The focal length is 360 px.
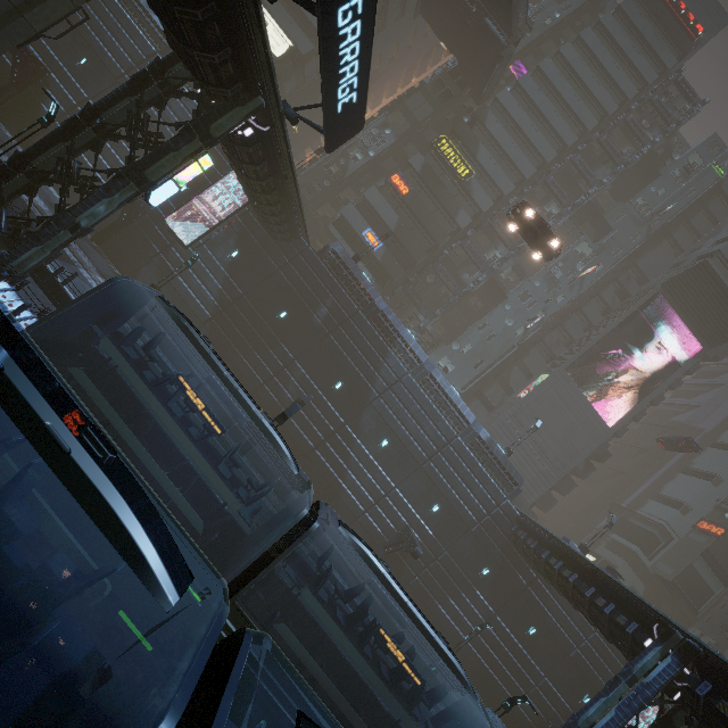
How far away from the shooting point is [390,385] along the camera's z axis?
2705 cm

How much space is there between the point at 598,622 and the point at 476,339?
2748 cm

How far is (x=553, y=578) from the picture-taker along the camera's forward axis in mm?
21703

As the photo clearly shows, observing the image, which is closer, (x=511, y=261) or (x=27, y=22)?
(x=27, y=22)

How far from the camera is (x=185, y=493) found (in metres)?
11.0

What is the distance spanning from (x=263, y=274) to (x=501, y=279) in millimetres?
27223

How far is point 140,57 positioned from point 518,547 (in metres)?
44.9

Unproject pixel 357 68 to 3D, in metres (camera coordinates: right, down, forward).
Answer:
(-0.21, -9.78, 12.06)

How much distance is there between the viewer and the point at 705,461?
5250cm

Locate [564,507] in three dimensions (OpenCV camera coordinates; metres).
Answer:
(35.01, 25.09, 63.47)

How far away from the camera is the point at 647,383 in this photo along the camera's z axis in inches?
1684

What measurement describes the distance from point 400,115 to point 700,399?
68648mm

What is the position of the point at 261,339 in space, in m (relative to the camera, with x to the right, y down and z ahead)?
(-7.49, -1.78, 26.50)

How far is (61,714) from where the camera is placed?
15.9 ft

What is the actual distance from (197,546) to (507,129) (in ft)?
152

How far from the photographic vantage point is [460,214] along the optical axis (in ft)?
124

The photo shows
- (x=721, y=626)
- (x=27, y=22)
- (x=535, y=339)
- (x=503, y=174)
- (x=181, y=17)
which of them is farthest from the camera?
(x=721, y=626)

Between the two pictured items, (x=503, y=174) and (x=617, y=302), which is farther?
(x=617, y=302)

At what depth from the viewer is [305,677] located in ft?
34.8

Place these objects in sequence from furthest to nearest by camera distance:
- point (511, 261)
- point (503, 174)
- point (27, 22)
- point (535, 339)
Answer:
point (535, 339) > point (511, 261) > point (503, 174) > point (27, 22)

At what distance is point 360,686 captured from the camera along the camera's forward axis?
1164cm

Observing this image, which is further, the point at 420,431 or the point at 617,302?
the point at 617,302

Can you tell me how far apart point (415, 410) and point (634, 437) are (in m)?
62.7
